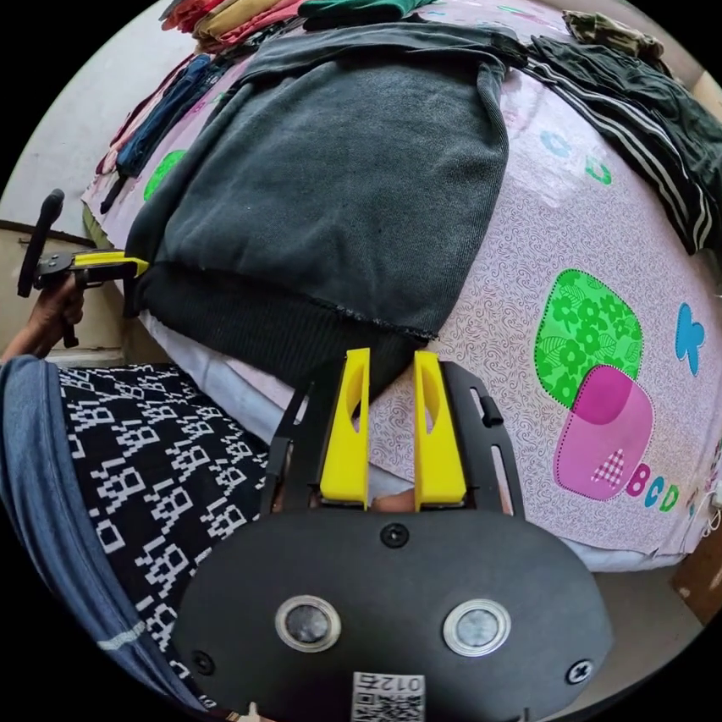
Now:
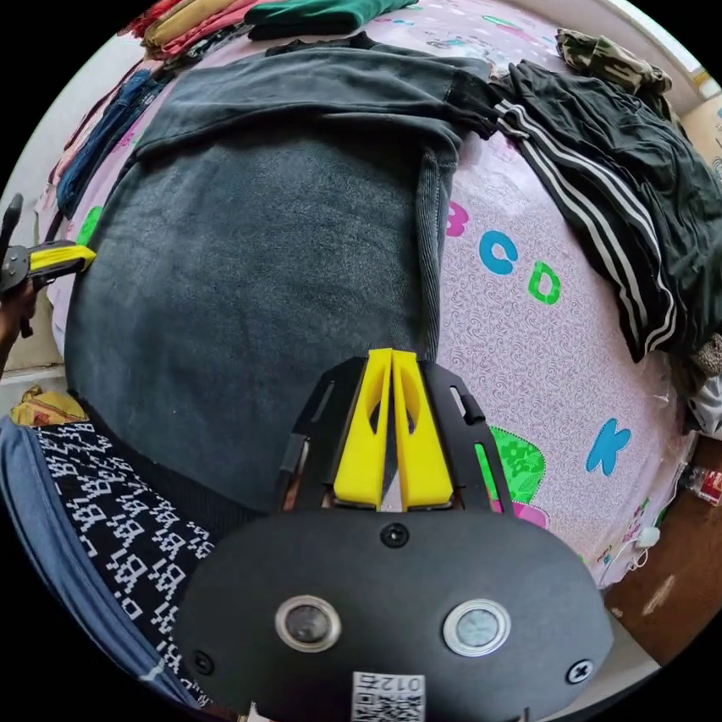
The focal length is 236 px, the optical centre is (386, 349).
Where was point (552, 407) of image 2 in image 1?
[633, 269]
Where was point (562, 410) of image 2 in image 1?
[642, 276]
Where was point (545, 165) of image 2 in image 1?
[575, 100]
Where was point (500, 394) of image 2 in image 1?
[587, 244]
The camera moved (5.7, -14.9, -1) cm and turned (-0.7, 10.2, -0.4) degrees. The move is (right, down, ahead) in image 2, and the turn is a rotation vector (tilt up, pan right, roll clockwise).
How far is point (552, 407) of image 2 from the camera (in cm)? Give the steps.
Same point in image 1: (633, 269)
Lens distortion: too large to triangulate
Depth by eye ≈ 21.4 cm
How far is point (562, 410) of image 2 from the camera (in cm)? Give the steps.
Same point in image 1: (642, 276)
Lens distortion: too large to triangulate
Depth by eye ≈ 21.5 cm
